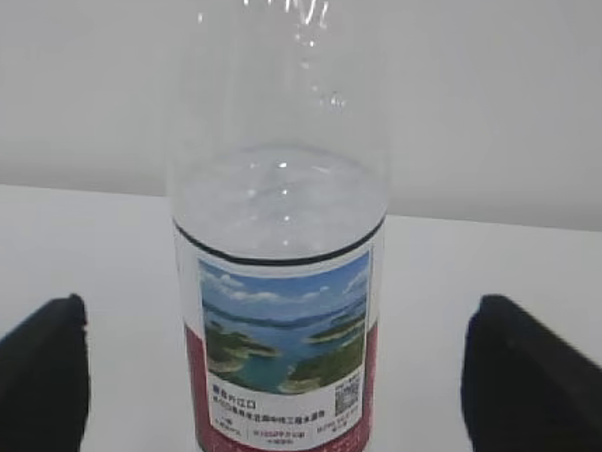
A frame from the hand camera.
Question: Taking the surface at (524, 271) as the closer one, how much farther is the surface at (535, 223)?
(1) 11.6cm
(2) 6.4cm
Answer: (2) 6.4cm

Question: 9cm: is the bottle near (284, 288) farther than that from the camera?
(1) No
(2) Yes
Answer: (2) Yes

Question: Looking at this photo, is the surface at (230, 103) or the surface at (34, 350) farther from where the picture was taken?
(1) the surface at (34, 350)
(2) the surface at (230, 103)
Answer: (2) the surface at (230, 103)

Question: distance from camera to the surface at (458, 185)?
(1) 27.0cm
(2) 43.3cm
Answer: (2) 43.3cm

